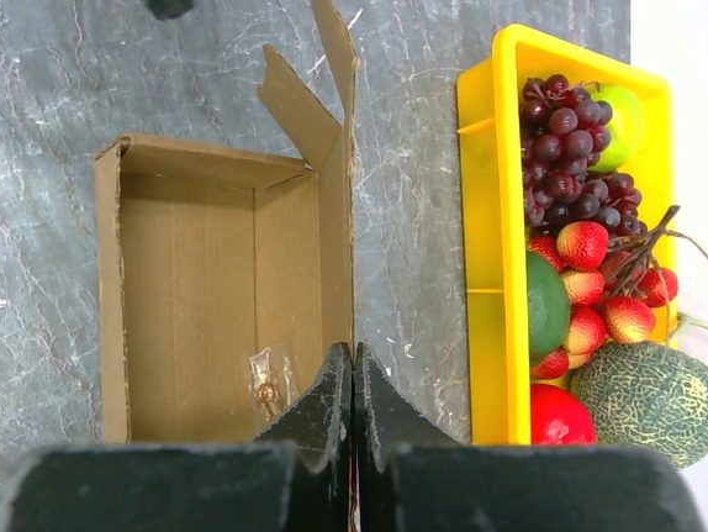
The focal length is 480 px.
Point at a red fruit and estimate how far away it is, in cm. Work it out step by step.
Position in the image: (581, 241)
Endpoints: (558, 245), (607, 245)
Size in the image = 607 − 558 = 49 px
Real size ≈ 3.6 cm
Distance from the camera = focal length × real size / size in the image = 480 × 3.6 / 49 = 35.3 cm
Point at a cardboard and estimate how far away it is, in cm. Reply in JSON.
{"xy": [226, 259], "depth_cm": 27.3}
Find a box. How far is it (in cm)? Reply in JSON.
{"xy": [527, 52], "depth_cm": 34.9}
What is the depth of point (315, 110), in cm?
18.9
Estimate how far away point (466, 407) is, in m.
0.398
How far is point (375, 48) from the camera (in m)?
0.340
